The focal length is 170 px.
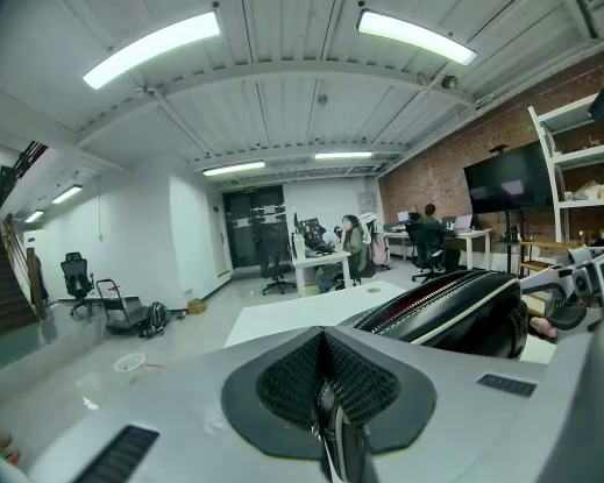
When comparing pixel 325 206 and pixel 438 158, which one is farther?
pixel 325 206

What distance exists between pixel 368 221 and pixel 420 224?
2.667 ft

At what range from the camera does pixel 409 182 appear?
334.1 centimetres

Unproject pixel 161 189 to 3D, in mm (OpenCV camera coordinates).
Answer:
(-2136, -789, 2247)

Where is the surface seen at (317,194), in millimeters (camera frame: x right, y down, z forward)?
(366, -1153, 4235)

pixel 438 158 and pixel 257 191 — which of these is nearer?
pixel 438 158

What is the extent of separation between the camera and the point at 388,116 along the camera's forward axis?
2.204 metres

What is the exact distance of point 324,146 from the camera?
3069mm

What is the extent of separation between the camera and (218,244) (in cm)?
379.2

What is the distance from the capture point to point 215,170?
2.714 meters

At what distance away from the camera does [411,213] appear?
87.43 inches

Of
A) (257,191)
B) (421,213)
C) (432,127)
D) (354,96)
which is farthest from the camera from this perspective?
(257,191)

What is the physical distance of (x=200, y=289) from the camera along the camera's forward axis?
2.783 metres

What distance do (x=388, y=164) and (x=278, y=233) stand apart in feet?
10.564

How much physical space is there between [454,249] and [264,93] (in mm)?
3154

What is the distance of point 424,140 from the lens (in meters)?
2.625

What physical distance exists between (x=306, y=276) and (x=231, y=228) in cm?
259.8

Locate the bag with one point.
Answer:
(455, 312)
